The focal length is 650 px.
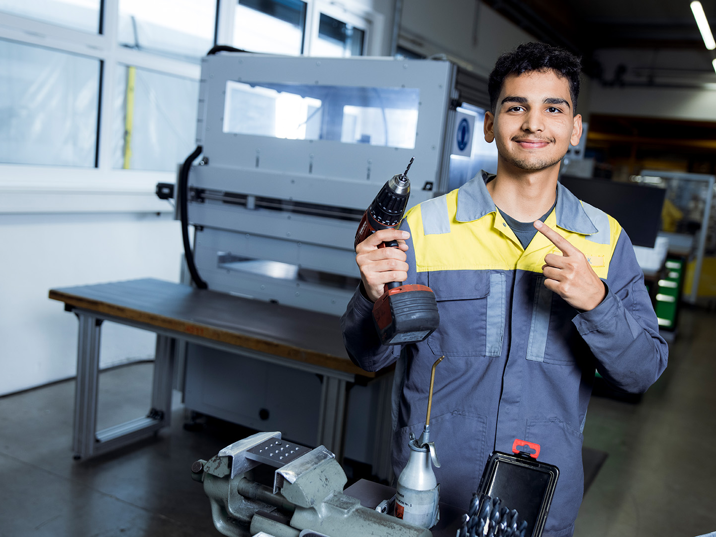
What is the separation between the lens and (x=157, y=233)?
380cm

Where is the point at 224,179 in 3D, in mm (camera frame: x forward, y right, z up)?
(2457, -509, 340)

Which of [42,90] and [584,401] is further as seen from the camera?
[42,90]

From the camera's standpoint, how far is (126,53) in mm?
3458

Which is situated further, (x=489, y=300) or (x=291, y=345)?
(x=291, y=345)

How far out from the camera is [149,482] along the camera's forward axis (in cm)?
243

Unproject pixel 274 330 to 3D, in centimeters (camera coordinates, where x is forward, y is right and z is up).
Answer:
(204, -26, -20)

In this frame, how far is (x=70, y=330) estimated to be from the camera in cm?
335

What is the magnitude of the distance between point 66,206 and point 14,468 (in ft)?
4.26

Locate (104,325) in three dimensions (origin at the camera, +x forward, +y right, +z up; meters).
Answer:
(3.64, -1.44, -0.32)

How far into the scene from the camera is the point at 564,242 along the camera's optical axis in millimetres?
1010

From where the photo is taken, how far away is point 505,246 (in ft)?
3.89

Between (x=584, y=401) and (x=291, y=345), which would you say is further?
(x=291, y=345)

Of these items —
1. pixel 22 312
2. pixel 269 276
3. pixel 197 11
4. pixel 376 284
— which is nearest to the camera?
pixel 376 284

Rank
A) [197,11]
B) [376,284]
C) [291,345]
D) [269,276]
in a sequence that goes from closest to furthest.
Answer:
[376,284]
[291,345]
[269,276]
[197,11]

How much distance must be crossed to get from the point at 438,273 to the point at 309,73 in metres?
1.35

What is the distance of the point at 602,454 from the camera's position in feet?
10.5

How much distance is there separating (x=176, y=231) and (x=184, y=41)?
1.13 metres

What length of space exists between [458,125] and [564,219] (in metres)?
1.07

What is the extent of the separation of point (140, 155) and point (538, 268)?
313 centimetres

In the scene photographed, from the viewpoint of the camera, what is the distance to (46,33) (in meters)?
3.03

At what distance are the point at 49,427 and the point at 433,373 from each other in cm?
225

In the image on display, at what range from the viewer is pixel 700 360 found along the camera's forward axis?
17.2 ft
